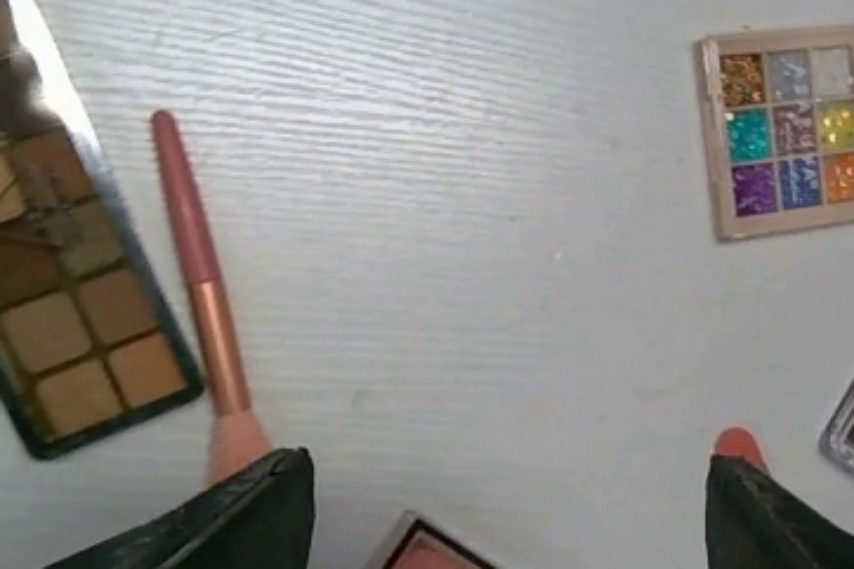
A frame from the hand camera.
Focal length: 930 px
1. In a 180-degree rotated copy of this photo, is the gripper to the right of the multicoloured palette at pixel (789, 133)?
Yes.
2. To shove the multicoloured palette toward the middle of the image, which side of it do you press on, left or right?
Right.
